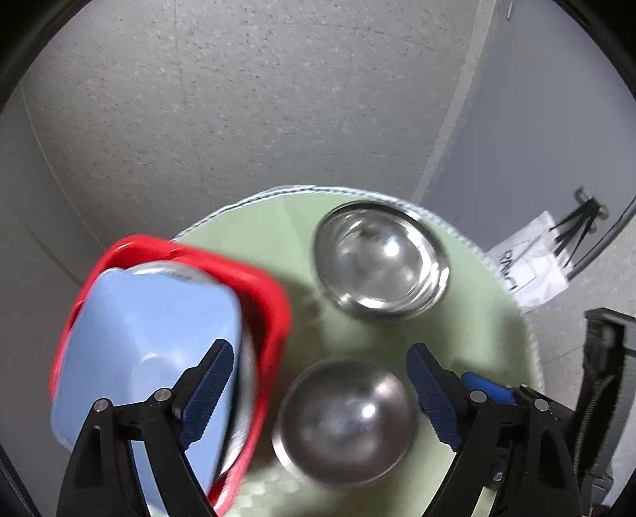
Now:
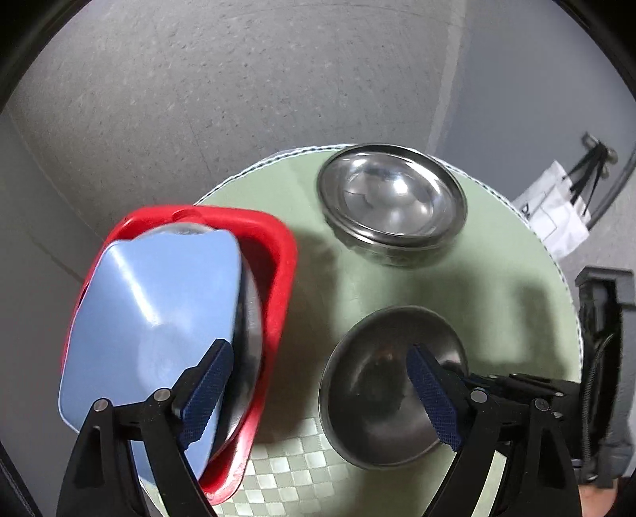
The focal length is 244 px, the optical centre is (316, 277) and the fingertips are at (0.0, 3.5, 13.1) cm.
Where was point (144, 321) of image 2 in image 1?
[136, 351]
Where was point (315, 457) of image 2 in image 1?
[288, 485]
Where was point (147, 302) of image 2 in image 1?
[140, 335]
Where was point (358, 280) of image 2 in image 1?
[341, 335]
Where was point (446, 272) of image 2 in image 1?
[425, 332]
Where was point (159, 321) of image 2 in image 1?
[151, 355]
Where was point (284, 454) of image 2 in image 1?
[262, 479]
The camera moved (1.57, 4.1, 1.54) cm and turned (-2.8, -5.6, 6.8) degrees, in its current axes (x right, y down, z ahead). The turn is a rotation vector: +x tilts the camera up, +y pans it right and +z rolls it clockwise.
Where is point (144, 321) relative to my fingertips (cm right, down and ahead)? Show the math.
In image 1: (136, 351)
Lens distortion: too large to triangulate
Depth by eye: about 18.3 cm
Right of the camera: about -16.1 cm
Down from the camera: about 4.1 cm
Offset = (right, down, depth) - fingertips = (-16.1, 4.1, 18.3) - (0.0, 3.5, 13.1) = (-16.1, 0.6, 5.2) cm
Between the fingers? no
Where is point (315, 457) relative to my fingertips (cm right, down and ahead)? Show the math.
In image 1: (288, 485)
Lens distortion: significant, but it mostly cancels in the depth
With the camera's turn undone = (288, 485) rotated by (2.8, 5.6, -6.8) degrees = (336, 465)
Parallax in x = 336 - 315 = 21 px
Pixels from centre = 336 - 316 = 20 px
Depth = (focal length * move right - pixels from centre * move ahead) / parallax = (244 * 1.57 - 20 * 1.54) / 21 = (383.08 - 30.8) / 21 = 352.28 / 21 = 16.8 cm
Right of the camera: about -0.1 cm
Down from the camera: about 15.5 cm
Offset = (right, down, depth) - fingertips = (-0.1, 15.5, 16.8) - (0.0, 3.5, 13.1) = (-0.1, 12.0, 3.7) cm
Between the fingers? no
